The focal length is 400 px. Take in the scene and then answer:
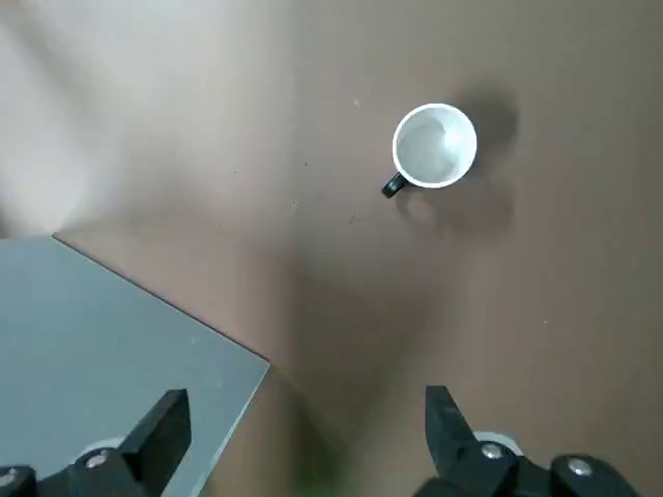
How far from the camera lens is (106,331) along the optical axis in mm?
475

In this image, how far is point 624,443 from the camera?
0.567 m

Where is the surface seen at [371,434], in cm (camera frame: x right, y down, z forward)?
(5.8, 27.9, 60.5)

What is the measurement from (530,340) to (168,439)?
0.554 m

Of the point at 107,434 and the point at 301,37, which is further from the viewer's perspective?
the point at 301,37

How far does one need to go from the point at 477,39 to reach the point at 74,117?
0.577m

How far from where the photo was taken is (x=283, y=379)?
0.607 meters

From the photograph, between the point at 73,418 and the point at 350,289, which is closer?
the point at 73,418

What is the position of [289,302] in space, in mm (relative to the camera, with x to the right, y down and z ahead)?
(-64, 77, 590)

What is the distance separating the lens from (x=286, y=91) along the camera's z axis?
550mm

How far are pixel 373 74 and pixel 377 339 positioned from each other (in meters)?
0.369

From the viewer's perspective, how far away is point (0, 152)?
0.605 meters

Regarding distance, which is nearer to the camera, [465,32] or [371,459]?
[465,32]

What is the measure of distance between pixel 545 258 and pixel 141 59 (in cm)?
62.8

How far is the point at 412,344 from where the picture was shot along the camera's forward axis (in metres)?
0.580

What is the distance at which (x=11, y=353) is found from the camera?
377 millimetres

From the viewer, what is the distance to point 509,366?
57.0cm

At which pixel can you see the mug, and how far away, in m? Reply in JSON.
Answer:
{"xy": [435, 145], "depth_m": 0.536}
